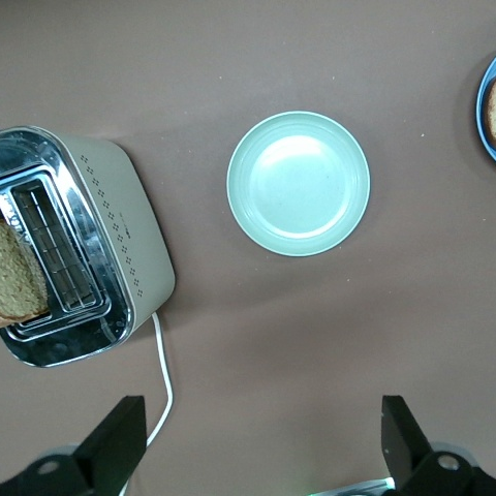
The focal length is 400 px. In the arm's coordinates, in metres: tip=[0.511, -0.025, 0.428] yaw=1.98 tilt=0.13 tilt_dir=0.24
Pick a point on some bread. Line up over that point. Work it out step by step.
Bread: pixel (1, 281)
Where the gripper would land: (289, 231)
Offset right in the picture ≈ -0.287 m
Offset up in the picture ≈ -0.013 m
Picture right, in the arm's axes = (cos(yaw), sin(yaw)) = (cos(1.98), sin(1.98)) = (-0.398, 0.917)
Picture up, in the arm's axes = (-sin(yaw), cos(yaw)) = (-0.917, -0.398)
Move = offset right * picture right + offset up * picture up = -0.287 * (-0.398, 0.917) + (-0.013) * (-0.917, -0.398) = (0.126, -0.258) m
Goal = tip + move = (0.511, -0.025) + (0.126, -0.258) = (0.637, -0.283) m
Distance to move = sqrt(0.126^2 + (-0.258)^2) = 0.287 m
Lined up before the move (within 0.02 m)? 0.287 >= 0.02, so no
